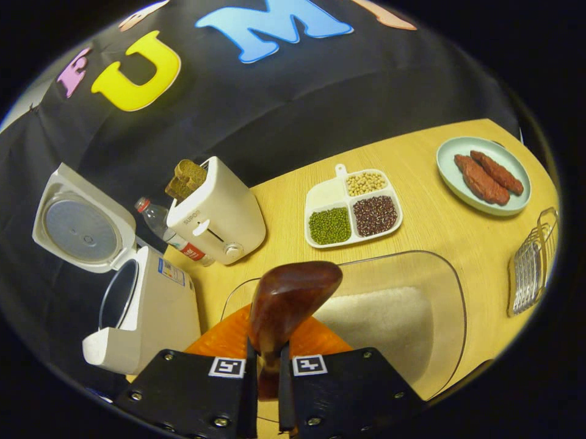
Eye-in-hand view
[INFO] estimated 3D distance, the rice tray located at (423, 292) to the spot at (130, 152): 809 mm
[INFO] the rice tray located at (423, 292) depth from viewpoint: 180 mm
[INFO] camera range to the wooden spoon located at (286, 305): 65 mm
[INFO] the spot at (201, 263) z-depth: 402 mm
[INFO] nearest to cam (the spot at (225, 272)|the spot at (356, 305)): the spot at (356, 305)
[INFO] the spot at (206, 177) depth: 341 mm
[INFO] 3D distance between the wooden spoon located at (286, 305) and the spot at (179, 248): 364 mm
[INFO] 3D distance between the spot at (356, 305) and the spot at (201, 263): 344 mm
